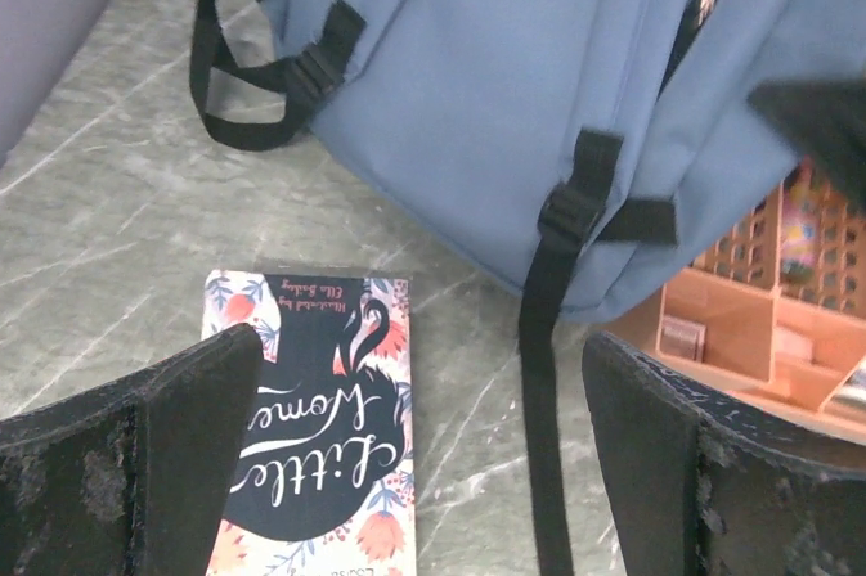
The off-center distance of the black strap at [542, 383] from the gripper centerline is 0.080 m to the right.
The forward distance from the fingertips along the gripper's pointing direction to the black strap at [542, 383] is 0.117 m.
